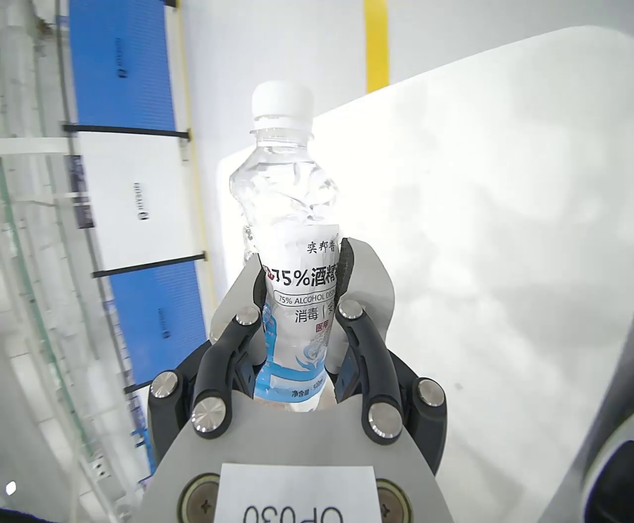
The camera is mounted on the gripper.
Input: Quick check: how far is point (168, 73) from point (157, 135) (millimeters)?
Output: 685mm
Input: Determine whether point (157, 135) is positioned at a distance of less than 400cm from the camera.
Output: Yes
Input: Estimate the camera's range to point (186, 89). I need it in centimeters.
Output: 247.8cm
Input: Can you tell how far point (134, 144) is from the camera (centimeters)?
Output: 236.0cm
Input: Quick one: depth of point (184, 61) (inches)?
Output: 94.6in
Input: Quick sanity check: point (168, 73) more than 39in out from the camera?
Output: Yes
